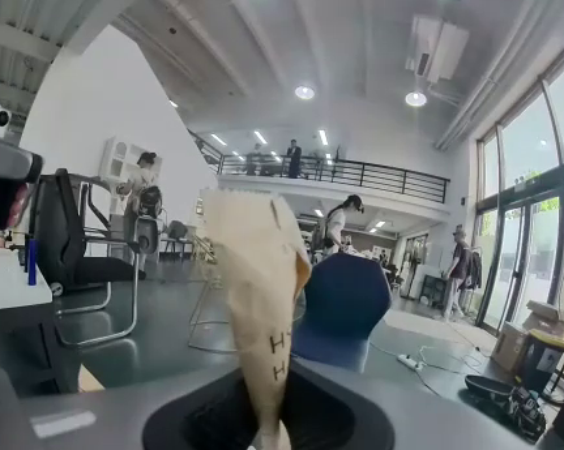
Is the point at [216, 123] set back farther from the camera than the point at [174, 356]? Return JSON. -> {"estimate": true}
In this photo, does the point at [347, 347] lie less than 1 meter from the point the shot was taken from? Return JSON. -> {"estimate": true}
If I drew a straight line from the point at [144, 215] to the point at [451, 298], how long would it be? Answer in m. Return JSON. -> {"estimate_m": 6.05}
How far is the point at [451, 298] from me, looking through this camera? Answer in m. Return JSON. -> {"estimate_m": 3.57}
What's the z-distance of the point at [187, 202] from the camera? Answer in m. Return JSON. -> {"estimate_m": 4.12}
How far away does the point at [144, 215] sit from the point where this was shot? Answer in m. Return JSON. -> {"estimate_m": 2.01}
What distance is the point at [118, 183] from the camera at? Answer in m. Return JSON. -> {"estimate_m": 2.48}
